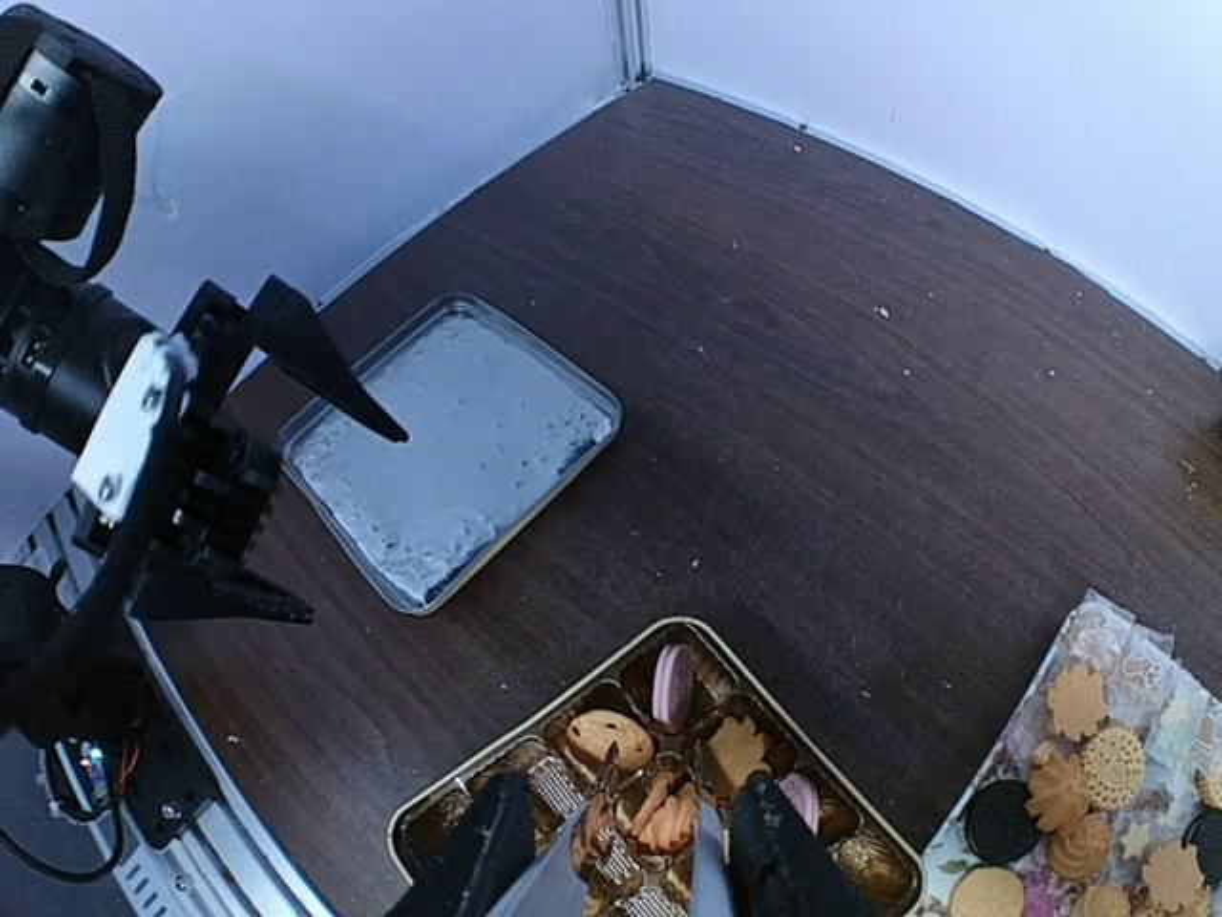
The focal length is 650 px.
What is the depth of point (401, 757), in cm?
31.5
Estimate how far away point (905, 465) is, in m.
0.379
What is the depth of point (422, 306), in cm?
48.1
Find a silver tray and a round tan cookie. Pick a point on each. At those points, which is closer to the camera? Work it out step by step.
Silver tray: pixel (506, 421), depth ≈ 41.7 cm
Round tan cookie: pixel (990, 889), depth ≈ 24.1 cm
Compare the depths: 24.1 < 41.7
Closer to the camera: round tan cookie
